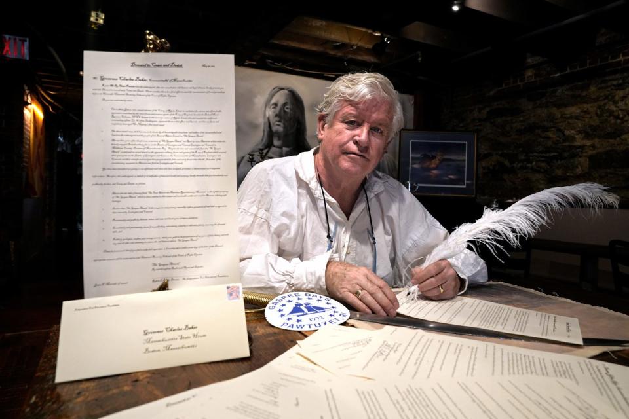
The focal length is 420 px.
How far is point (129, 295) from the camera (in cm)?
54.1
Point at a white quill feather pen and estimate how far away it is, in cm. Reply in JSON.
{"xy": [521, 219], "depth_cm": 89.9}
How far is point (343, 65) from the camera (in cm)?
300.4
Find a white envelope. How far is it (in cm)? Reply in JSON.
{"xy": [150, 330], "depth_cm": 53.4}
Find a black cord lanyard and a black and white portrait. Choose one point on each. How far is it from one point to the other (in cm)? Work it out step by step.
Black cord lanyard: at (370, 222), depth ≈ 114.9 cm
Black and white portrait: at (286, 118), depth ≈ 261.6 cm
Difference across the image ≈ 68.4 cm
Depth difference = 261.6 - 114.9 = 146.7 cm
Distance = √(difference across the image² + depth difference²) = √(68.4² + 146.7²) = 161.9 cm
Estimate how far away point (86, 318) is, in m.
0.522
